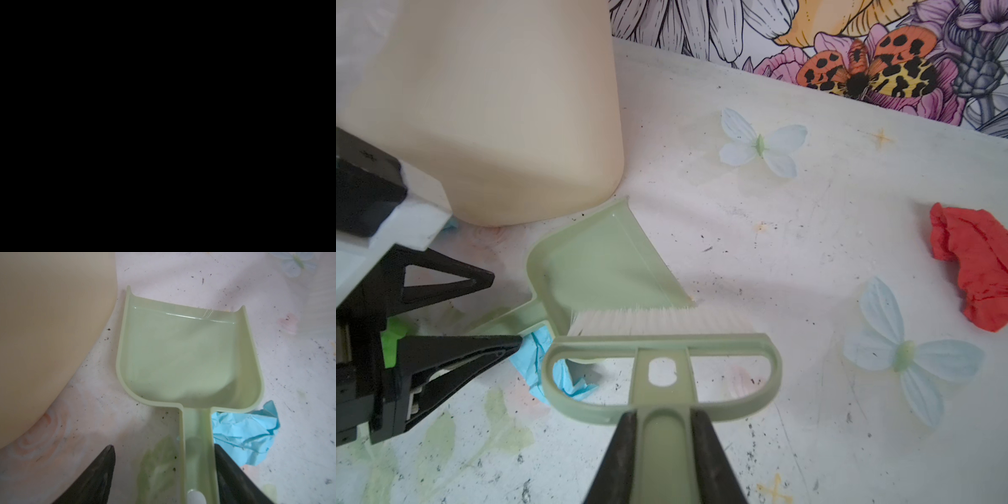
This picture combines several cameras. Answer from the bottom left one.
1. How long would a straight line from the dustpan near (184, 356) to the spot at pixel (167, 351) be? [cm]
About 1.8 cm
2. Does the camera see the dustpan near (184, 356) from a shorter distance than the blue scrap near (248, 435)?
No
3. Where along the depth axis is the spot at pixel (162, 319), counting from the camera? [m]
About 0.149 m
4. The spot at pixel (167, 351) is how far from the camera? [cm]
About 13.9 cm
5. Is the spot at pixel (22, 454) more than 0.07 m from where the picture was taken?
Yes
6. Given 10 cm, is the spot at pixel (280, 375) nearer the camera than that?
No
